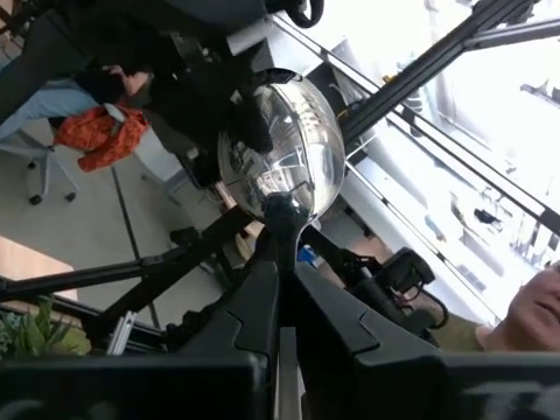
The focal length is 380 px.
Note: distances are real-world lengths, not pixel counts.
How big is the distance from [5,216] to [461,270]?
14.442ft

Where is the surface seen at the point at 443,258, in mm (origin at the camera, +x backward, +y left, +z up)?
(-4619, -1922, -574)

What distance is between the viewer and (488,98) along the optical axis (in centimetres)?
276.9

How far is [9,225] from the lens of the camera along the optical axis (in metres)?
1.904

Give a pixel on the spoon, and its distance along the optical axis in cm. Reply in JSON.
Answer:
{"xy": [281, 147], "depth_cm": 11.4}

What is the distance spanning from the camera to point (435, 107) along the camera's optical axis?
3484mm

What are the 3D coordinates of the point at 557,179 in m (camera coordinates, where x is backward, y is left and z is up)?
(-2.569, -1.774, 0.198)

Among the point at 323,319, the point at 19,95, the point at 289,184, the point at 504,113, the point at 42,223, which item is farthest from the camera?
the point at 504,113

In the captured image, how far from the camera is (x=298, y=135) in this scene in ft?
0.376

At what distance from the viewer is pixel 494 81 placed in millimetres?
2600

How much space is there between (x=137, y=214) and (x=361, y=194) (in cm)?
312.8

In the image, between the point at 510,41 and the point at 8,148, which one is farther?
the point at 8,148

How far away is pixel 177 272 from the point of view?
642 mm

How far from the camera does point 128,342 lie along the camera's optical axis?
0.733 meters

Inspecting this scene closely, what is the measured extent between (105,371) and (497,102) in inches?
123.41

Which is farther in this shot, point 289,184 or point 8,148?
point 8,148

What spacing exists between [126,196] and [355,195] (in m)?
3.164

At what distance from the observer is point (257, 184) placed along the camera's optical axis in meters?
0.113
